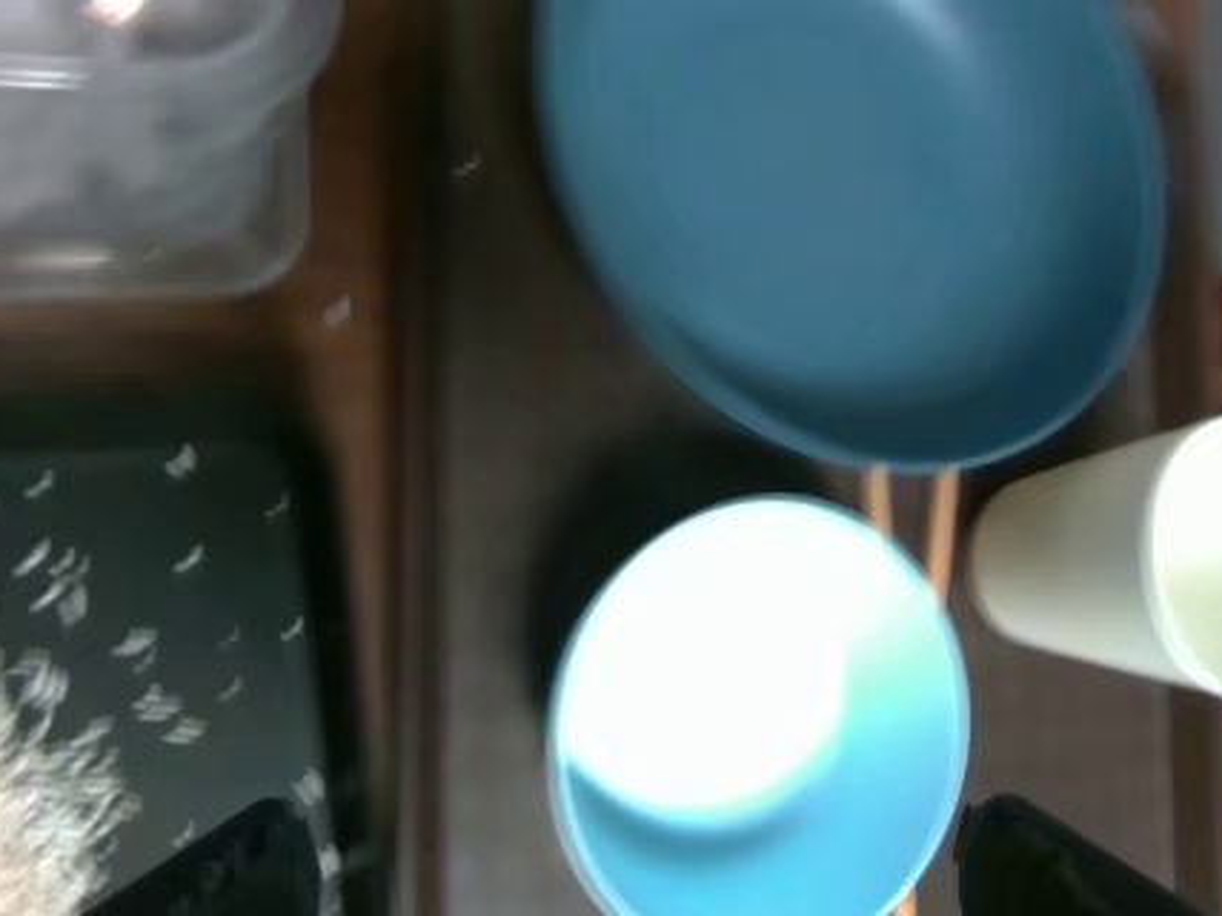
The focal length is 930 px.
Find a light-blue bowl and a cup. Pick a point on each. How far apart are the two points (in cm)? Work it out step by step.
Light-blue bowl: pixel (748, 885), depth ≈ 26.0 cm
Cup: pixel (1154, 599), depth ≈ 23.9 cm
Gap in the image plane ≈ 13.1 cm
Depth gap = 26.0 - 23.9 = 2.1 cm
Distance = √(gap in the image plane² + depth gap²) = √(13.1² + 2.1²) = 13.3 cm
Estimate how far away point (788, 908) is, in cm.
25.1
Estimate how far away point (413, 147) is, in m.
0.26
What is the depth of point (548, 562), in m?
0.27
